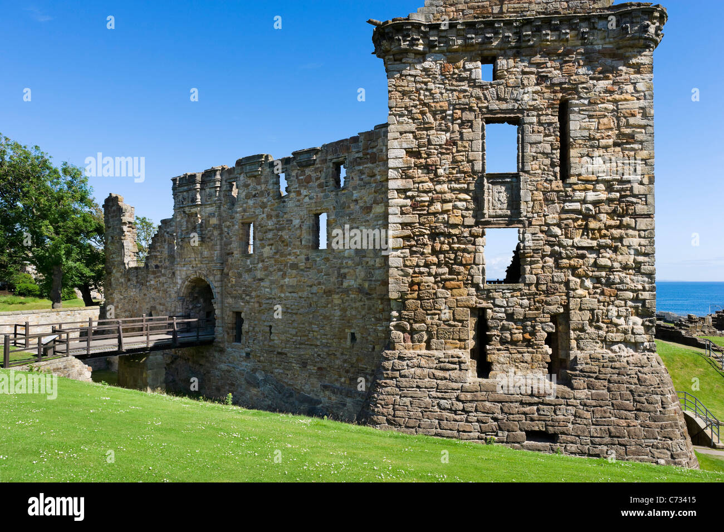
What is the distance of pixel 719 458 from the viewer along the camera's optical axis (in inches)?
422

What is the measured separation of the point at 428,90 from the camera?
10.2 meters

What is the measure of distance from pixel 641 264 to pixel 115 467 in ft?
34.1

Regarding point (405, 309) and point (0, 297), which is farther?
point (0, 297)

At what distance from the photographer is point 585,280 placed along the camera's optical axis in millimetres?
9617

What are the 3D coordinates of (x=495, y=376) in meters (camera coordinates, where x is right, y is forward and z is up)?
(2.96, 9.69, -2.45)

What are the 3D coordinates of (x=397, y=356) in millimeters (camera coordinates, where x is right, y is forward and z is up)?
(831, 10125, -2106)

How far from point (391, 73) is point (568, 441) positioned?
902 centimetres

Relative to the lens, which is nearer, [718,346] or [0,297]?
[718,346]

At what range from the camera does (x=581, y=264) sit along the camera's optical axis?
379 inches

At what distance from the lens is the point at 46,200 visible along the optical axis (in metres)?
28.8

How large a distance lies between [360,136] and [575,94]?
20.1 feet

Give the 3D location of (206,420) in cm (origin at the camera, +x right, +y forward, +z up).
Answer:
(-322, 910, -322)

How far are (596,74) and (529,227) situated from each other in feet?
12.0

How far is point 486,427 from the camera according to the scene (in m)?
9.36

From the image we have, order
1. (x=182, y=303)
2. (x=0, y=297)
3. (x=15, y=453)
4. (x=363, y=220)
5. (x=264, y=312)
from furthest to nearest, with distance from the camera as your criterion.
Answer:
1. (x=0, y=297)
2. (x=182, y=303)
3. (x=264, y=312)
4. (x=363, y=220)
5. (x=15, y=453)

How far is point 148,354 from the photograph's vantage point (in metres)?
18.2

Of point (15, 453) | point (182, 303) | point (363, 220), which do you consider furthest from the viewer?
point (182, 303)

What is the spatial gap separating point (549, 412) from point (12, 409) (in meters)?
10.9

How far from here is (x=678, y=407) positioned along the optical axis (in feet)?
30.4

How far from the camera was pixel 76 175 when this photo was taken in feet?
101

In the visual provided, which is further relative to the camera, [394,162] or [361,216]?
[361,216]

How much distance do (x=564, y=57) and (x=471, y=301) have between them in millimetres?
5863
